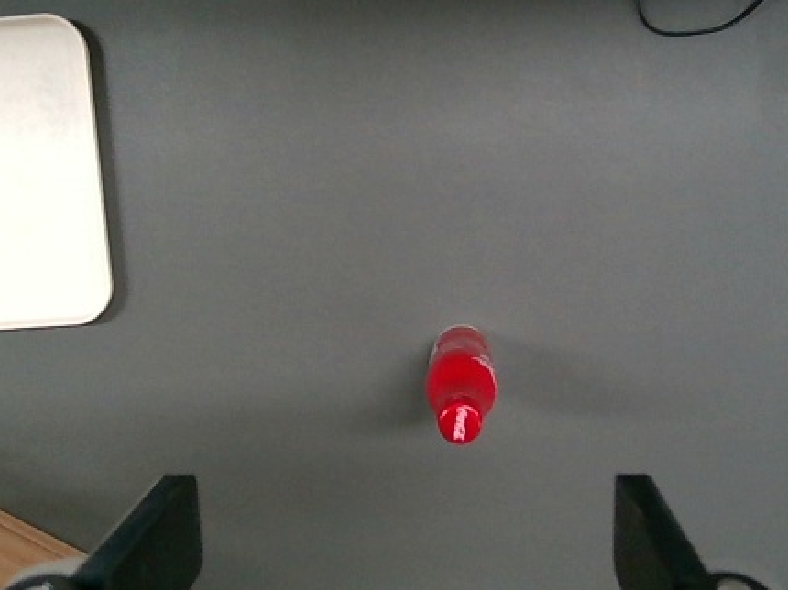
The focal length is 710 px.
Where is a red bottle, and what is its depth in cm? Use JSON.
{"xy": [460, 387], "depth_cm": 46.4}
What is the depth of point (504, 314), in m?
0.619
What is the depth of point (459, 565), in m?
0.639
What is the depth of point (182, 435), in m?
0.633
